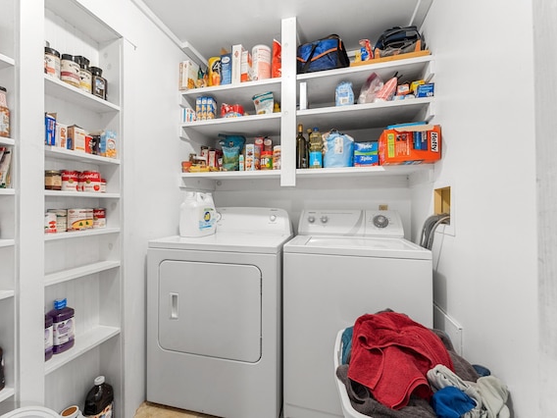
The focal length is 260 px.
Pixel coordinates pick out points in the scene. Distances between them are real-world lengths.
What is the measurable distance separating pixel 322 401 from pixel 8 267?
1.62 meters

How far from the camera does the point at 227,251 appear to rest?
5.07ft

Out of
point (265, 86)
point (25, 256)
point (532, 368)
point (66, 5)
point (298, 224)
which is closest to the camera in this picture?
point (532, 368)

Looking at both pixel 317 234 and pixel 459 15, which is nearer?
pixel 459 15

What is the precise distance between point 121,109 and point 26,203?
0.73 m

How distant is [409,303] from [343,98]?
51.6 inches

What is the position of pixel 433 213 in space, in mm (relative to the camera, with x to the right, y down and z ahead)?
(910, 27, 1612)

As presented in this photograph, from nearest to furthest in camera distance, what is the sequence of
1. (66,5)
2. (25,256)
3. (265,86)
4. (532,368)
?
1. (532,368)
2. (25,256)
3. (66,5)
4. (265,86)

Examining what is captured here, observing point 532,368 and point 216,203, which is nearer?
point 532,368

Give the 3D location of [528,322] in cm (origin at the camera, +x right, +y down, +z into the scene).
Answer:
(72, 33, 80)

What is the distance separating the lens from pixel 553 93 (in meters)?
0.71

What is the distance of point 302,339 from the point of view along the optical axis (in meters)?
1.48

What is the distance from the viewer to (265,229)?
6.92 ft

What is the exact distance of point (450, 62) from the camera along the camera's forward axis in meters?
1.37

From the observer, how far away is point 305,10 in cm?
172

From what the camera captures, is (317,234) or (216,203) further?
(216,203)

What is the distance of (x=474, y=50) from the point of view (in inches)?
44.6

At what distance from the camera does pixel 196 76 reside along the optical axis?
211 cm

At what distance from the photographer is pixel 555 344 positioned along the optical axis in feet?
2.30

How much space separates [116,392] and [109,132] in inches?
59.2

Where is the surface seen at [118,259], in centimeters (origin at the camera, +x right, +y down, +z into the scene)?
(-94, 30, 150)

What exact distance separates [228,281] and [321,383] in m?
0.75

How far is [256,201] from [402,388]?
182 centimetres
